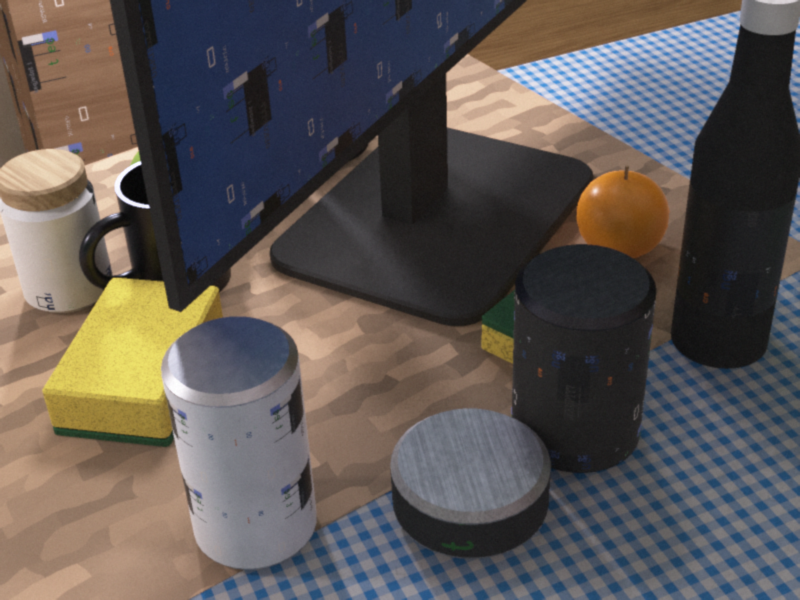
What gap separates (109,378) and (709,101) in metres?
0.569

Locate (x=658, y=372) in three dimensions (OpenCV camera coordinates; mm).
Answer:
(159, 44, 746)

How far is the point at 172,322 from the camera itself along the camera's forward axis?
744mm

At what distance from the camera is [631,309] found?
61.9 centimetres

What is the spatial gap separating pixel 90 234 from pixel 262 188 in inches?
6.62

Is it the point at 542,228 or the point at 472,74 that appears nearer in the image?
the point at 542,228

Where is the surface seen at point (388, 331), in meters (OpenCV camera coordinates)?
(-0.007, 0.020, 0.787)

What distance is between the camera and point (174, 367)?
0.577 metres

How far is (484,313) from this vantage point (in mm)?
788

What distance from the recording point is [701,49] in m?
1.093

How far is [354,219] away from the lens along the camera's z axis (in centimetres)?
87.5

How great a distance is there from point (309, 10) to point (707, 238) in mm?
259

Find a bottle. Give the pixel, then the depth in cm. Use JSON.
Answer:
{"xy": [741, 198], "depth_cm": 67.3}

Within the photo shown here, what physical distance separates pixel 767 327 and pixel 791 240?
13.6 cm

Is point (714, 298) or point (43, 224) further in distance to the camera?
point (43, 224)

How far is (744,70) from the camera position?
646 mm

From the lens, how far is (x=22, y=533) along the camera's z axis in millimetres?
660

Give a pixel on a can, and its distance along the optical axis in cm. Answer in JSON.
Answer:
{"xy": [470, 483], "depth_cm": 62.9}

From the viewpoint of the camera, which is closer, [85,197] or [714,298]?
[714,298]
